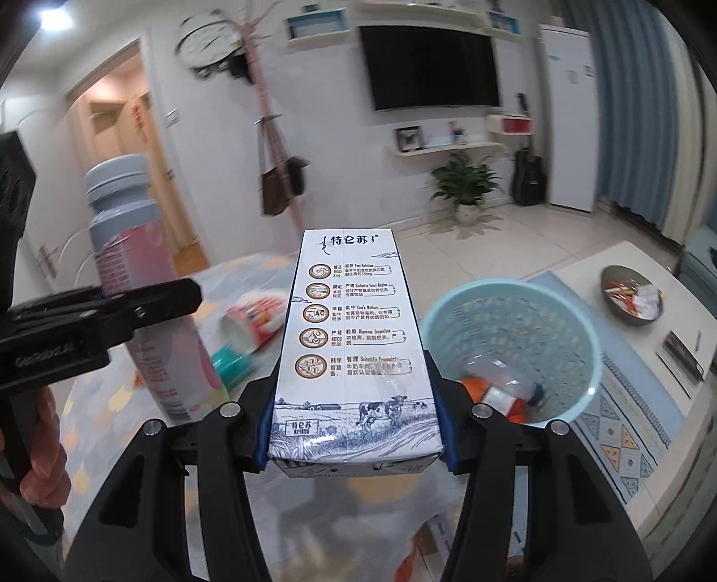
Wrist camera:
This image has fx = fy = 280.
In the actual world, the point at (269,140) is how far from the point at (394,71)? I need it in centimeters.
Approximately 91.5 cm.

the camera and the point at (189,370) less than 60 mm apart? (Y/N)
N

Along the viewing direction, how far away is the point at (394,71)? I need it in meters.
1.324 m from the camera.

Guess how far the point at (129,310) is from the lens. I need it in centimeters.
Somewhere near 9.1 cm.

